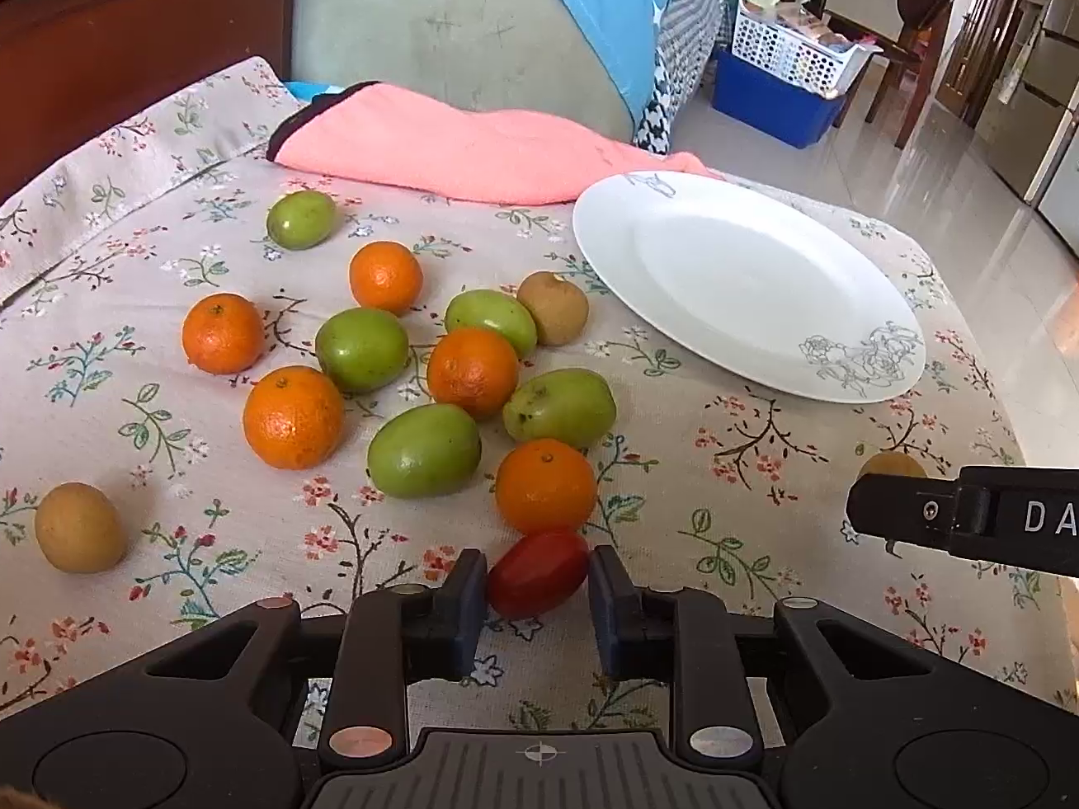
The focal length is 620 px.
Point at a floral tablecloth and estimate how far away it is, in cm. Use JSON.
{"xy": [130, 439], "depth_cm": 18.6}
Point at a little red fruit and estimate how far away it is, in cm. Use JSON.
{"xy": [539, 571], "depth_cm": 16.1}
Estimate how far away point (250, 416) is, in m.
0.179
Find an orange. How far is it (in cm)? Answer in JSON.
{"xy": [544, 486], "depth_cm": 17.8}
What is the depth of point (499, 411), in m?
0.218
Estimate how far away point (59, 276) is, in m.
0.241
